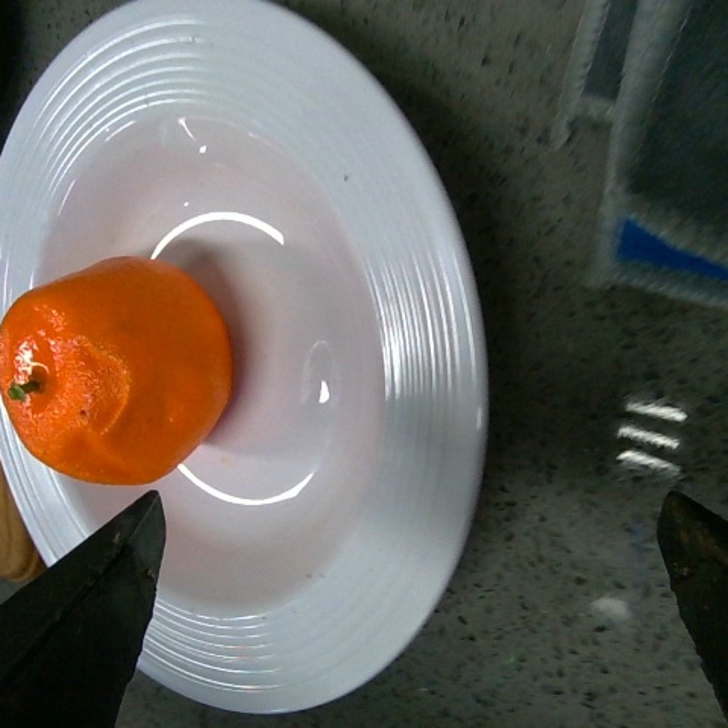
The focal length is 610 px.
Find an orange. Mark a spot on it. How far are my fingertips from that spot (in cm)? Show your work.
Where the fingertips would meet: pixel (396, 507), depth ≈ 10.0 cm
Orange: pixel (114, 372), depth ≈ 16.9 cm
Forward = object depth - fingertip depth = 16.9 - 10.0 = 6.9 cm
Right of the fingertips ≈ -7.4 cm
Down from the fingertips ≈ -2.2 cm
Straight-line distance = sqrt(forward^2 + right^2 + down^2) = sqrt(6.9^2 + (-7.4)^2 + (-2.2)^2) = 10.4 cm
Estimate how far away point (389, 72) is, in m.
0.173
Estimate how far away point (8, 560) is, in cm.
31.1
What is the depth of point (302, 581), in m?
0.177
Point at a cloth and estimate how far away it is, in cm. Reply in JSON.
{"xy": [715, 150], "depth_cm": 11.9}
